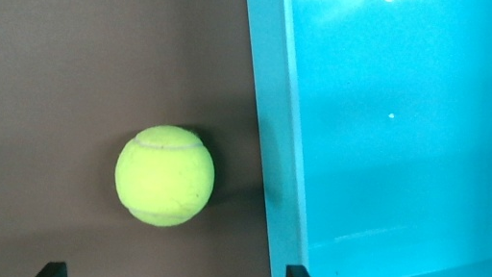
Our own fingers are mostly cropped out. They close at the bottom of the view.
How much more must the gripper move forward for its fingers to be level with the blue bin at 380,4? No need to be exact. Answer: Approximately 13 cm.
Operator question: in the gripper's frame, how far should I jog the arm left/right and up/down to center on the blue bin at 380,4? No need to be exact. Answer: The alignment correction needed for the blue bin at 380,4 in the end effector's frame is 14 cm right and 15 cm up.
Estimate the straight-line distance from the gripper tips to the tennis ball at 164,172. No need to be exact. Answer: The fingertips are 7 cm from the tennis ball at 164,172.
